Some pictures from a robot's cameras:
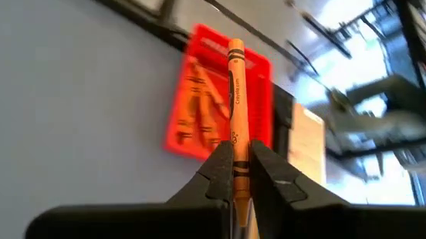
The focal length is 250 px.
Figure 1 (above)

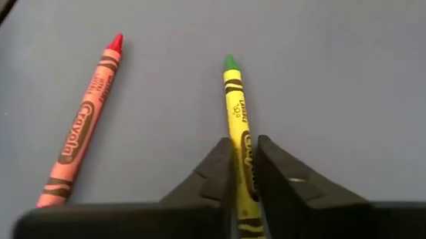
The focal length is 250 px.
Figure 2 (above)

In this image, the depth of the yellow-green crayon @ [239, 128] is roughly 4 inches.
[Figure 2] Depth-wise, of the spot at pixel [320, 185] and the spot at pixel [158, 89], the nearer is the spot at pixel [320, 185].
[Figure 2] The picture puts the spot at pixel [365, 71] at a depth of 4 inches.
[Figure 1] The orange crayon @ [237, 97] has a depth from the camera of 4 inches.
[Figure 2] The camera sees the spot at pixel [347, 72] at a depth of 4 inches.
